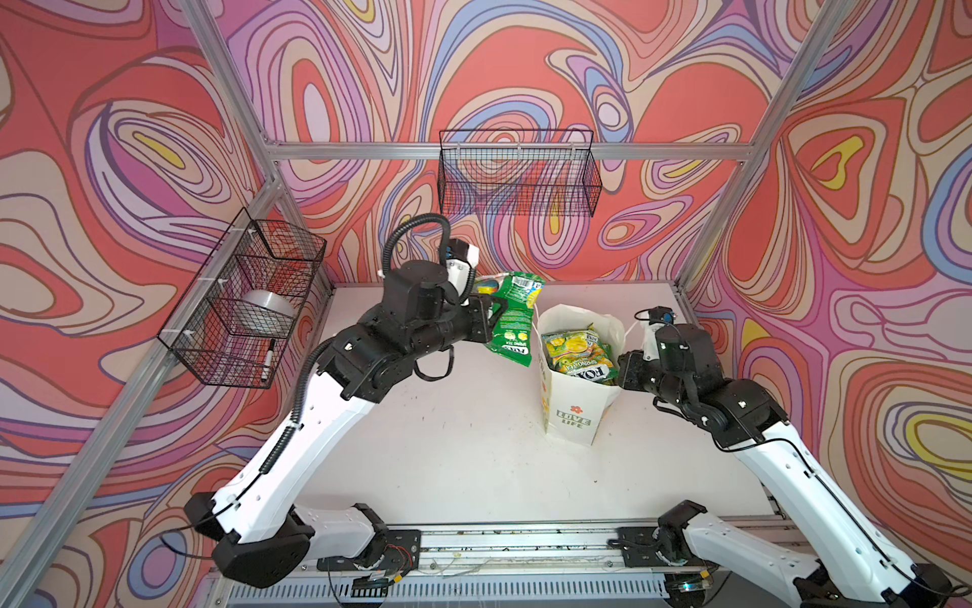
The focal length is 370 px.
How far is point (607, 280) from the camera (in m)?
1.278
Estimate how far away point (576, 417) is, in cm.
79.7
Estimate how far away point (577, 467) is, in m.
0.863
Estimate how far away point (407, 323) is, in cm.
42.6
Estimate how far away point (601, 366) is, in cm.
79.0
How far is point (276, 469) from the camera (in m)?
0.383
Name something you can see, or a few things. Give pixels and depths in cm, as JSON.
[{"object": "white cylinder in basket", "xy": [261, 307], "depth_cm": 70.2}]
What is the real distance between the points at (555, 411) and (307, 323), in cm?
81.0
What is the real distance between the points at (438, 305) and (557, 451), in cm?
59.4
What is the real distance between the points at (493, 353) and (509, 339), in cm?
5.1
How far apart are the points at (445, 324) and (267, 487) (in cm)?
26.1
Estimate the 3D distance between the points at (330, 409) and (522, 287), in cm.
33.8
